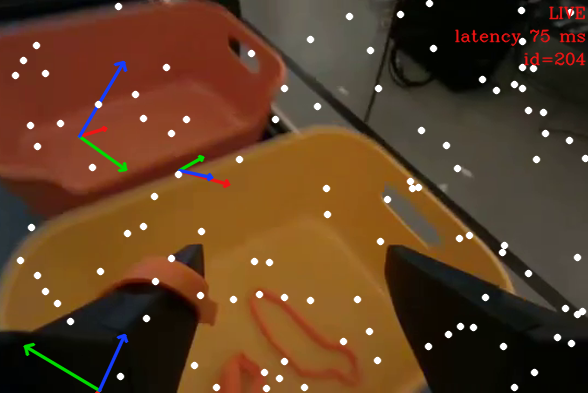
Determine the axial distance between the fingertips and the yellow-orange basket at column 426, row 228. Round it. I'd say 9cm.
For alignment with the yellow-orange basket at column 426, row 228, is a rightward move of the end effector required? yes
